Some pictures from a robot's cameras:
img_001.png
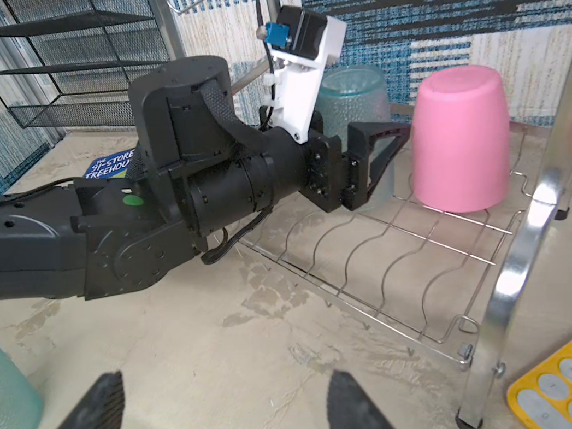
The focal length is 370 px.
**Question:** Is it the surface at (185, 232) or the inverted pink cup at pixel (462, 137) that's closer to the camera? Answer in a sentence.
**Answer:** Of the surface at (185, 232) and the inverted pink cup at pixel (462, 137), the one in front from the camera's view is the surface at (185, 232).

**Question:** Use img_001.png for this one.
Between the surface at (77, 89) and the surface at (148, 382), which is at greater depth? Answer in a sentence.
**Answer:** Comparing how far the surface at (77, 89) and the surface at (148, 382) are from the camera, the farther is the surface at (77, 89).

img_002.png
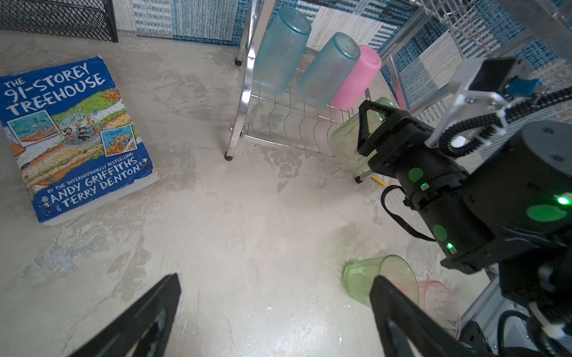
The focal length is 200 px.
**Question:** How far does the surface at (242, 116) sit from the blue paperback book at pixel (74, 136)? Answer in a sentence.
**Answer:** The distance from the blue paperback book at pixel (74, 136) to the surface at (242, 116) is 0.225 m.

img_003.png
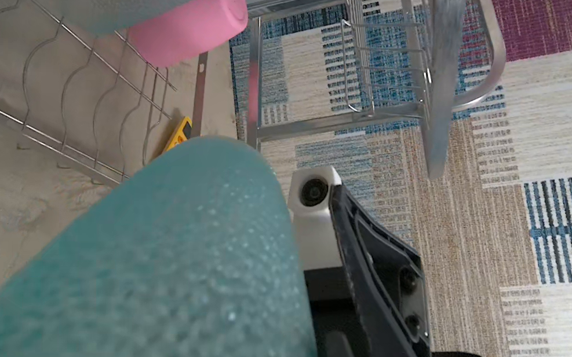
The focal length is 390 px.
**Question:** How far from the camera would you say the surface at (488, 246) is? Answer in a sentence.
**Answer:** The distance from the camera to the surface at (488, 246) is 0.670 m.

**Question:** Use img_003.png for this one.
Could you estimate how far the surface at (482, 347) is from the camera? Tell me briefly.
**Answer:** The surface at (482, 347) sits 0.678 m from the camera.

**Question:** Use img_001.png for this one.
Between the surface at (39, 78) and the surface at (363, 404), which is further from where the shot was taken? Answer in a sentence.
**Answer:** Of the surface at (363, 404) and the surface at (39, 78), the more distant from the viewpoint is the surface at (39, 78).

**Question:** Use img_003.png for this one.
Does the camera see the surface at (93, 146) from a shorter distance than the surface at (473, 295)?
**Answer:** Yes.

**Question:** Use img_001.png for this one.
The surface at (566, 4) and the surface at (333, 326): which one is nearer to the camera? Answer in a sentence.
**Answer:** Checking the surface at (566, 4) against the surface at (333, 326), the one with less depth is the surface at (333, 326).

